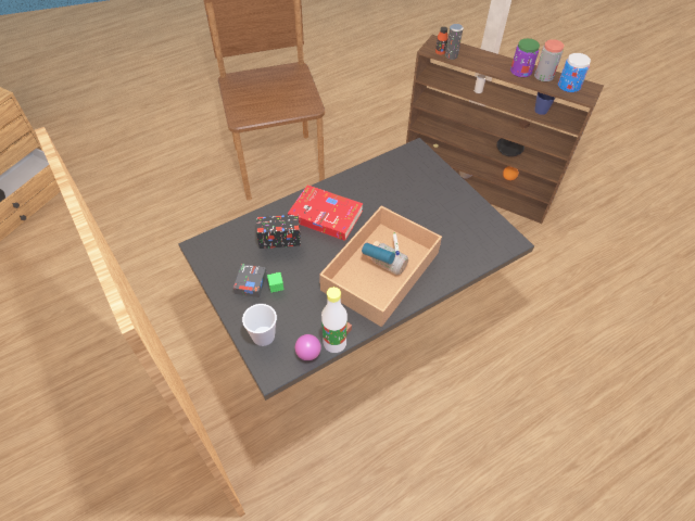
> Along the viewing direction, how far away is the ball located at 307,347?
135 centimeters
> From the camera, how far is the spot at 180,339?
230 centimeters
> Checking: how far is the book located at 326,212 from my camera right now?
165 centimeters
> What's the depth to the spot at 370,348?
228 centimeters
> Estimate the real-world distance between the cylinder located at 378,253 and the book located at 326,212.
25 centimeters
> How far from the ball located at 307,347 is the box located at 278,231?
37 centimeters
> How much is the distance from the spot at 66,485 to the spot at 180,339?
66 centimeters
> So how far is the spot at 274,282 from the spot at 241,156?
121 centimeters
